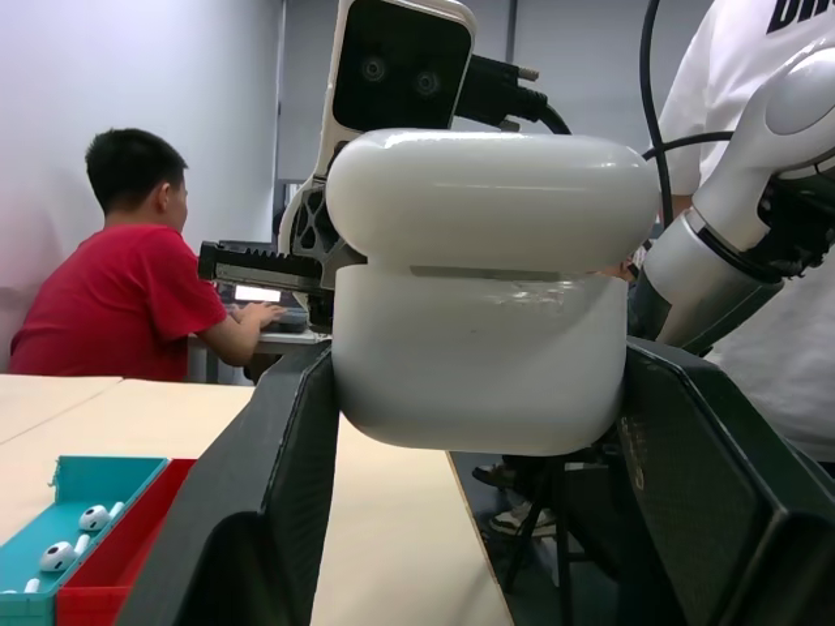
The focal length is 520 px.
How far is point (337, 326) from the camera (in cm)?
9.1
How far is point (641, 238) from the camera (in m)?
0.080
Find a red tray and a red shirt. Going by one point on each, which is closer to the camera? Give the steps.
Red tray: pixel (91, 599), depth ≈ 23.2 cm
Red shirt: pixel (118, 312), depth ≈ 91.9 cm
Compare the depths: 23.2 < 91.9
Answer: red tray
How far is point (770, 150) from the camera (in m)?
0.250
